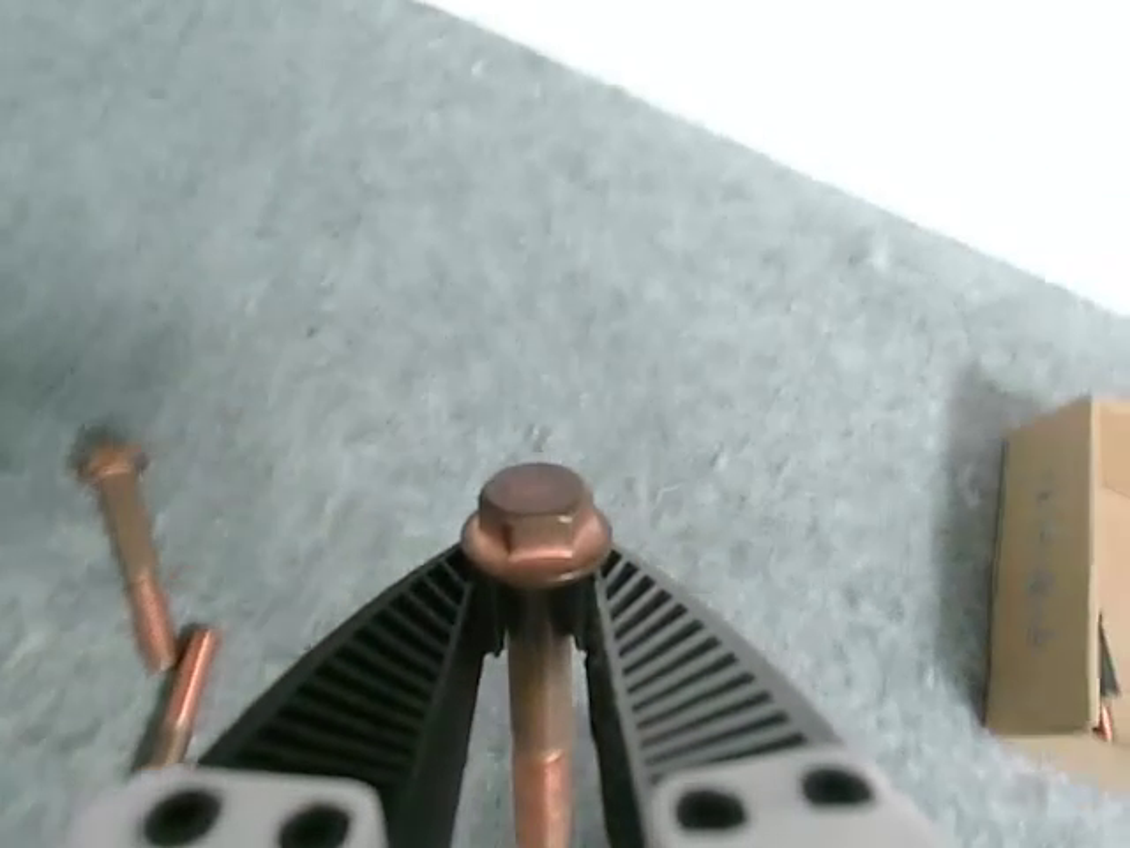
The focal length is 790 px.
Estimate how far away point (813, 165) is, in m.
0.438
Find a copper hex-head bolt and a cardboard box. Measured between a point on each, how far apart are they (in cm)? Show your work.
Copper hex-head bolt: pixel (534, 523), depth ≈ 11.1 cm
Cardboard box: pixel (1060, 585), depth ≈ 33.4 cm
Difference across the image ≈ 21.7 cm
Depth difference = 33.4 - 11.1 = 22.3 cm
Straight-line distance = sqrt(difference across the image^2 + depth difference^2) = sqrt(21.7^2 + 22.3^2) = 31.1 cm
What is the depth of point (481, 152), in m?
0.374
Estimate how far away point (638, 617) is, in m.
0.104
